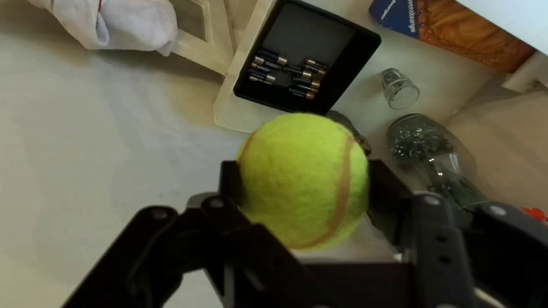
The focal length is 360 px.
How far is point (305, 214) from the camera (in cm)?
14.2
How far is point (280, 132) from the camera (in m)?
0.153
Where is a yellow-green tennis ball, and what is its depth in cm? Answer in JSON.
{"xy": [304, 191], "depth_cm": 14.1}
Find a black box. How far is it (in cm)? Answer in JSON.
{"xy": [313, 30], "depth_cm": 53.6}
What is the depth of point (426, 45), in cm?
59.4
